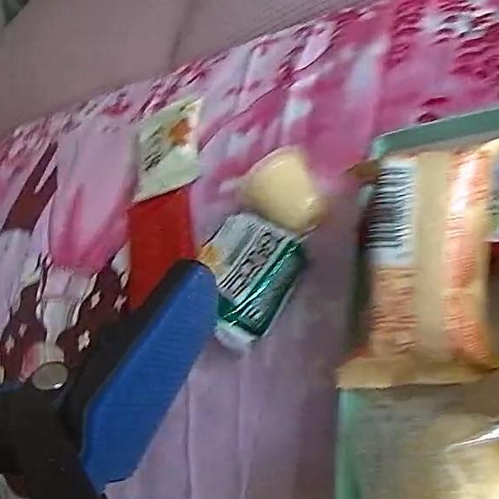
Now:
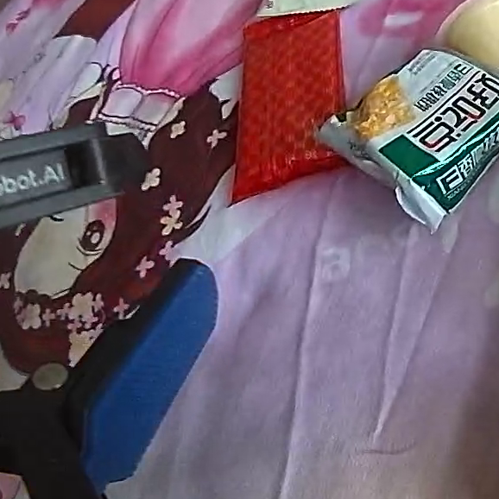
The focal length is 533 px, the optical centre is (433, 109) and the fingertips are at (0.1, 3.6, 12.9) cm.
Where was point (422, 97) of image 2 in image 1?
[229, 255]
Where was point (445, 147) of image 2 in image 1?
[241, 292]
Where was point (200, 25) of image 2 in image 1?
[100, 210]
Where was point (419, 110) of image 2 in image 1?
[226, 266]
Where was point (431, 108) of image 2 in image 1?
[233, 263]
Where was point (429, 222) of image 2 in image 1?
[240, 348]
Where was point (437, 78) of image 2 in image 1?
[238, 237]
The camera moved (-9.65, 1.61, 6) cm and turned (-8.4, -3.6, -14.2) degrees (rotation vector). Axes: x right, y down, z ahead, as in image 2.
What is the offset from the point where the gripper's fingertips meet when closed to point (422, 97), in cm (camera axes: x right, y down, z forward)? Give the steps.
Same point in image 1: (229, 255)
Lens distortion: too large to triangulate
Depth by eye ~ 20.9 cm
Right of the camera = (x - centre x) * depth / focal length = (422 - 433) * 20.9 / 533 = -0.4 cm
Down from the camera = (y - centre y) * depth / focal length = (97 - 109) * 20.9 / 533 = -0.5 cm
From the fingertips = (right, down, depth) - fingertips = (-0.4, -0.5, 20.9) - (0.1, 3.6, 12.9) = (-0.5, -4.1, 8.0) cm
Between the fingers? no
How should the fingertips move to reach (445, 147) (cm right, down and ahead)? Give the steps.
Same point in image 1: (241, 292)
Lens distortion: too large to triangulate
Depth by eye ~ 19.0 cm
Right of the camera = (x - centre x) * depth / focal length = (445 - 433) * 19.0 / 533 = 0.4 cm
Down from the camera = (y - centre y) * depth / focal length = (147 - 109) * 19.0 / 533 = 1.4 cm
From the fingertips = (right, down, depth) - fingertips = (0.4, 1.4, 19.0) - (0.1, 3.6, 12.9) = (0.3, -2.2, 6.1) cm
Between the fingers? no
